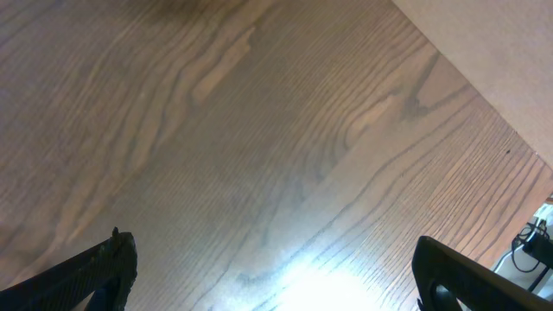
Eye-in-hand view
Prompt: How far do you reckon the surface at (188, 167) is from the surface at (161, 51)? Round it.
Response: Best guess: 6in.

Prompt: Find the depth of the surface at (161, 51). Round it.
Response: Looks like 13in.

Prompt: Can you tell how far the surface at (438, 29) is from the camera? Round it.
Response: Around 15in.

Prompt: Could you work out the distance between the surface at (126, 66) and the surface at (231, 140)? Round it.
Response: Around 6in.

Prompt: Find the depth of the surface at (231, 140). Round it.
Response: Around 14in.

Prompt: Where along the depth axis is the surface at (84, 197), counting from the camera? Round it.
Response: Close to 13in.

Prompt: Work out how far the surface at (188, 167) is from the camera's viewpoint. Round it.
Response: Somewhere near 14in.

